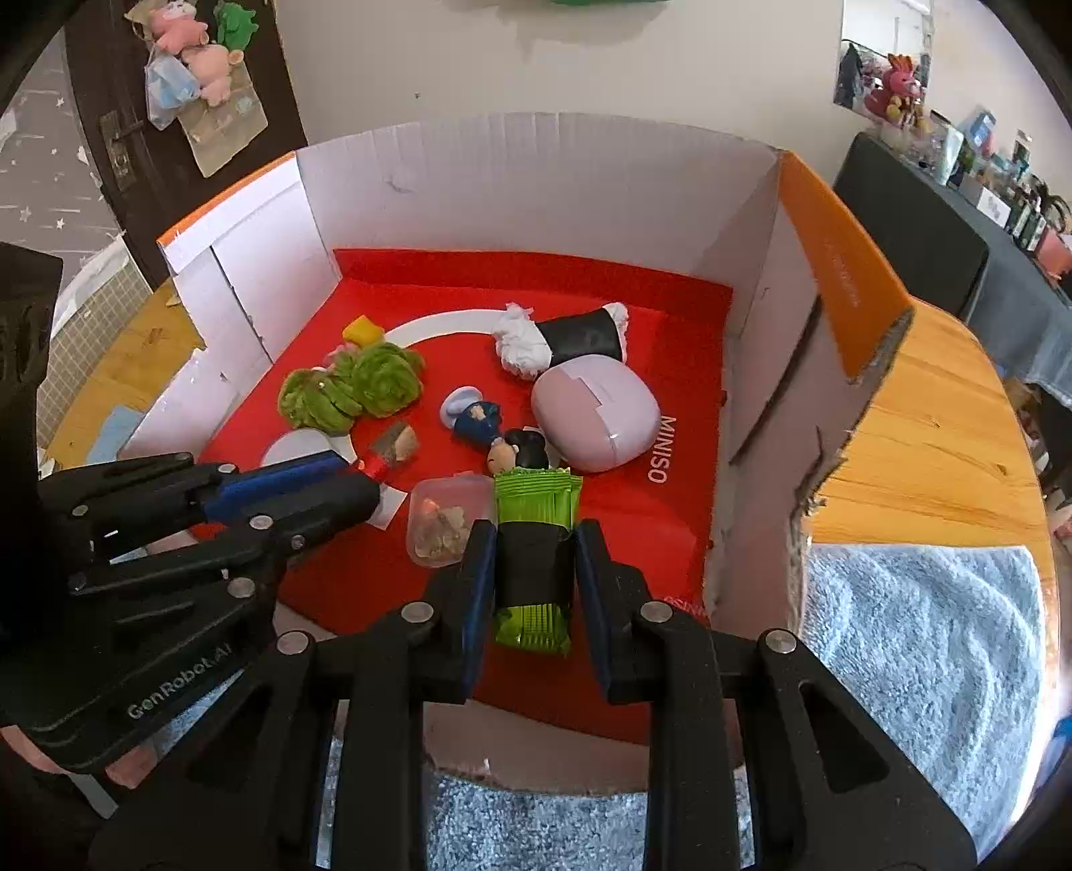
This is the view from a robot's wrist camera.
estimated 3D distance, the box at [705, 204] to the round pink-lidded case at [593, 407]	4.3 in.
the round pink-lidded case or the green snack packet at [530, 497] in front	The green snack packet.
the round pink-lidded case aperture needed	1.7 in.
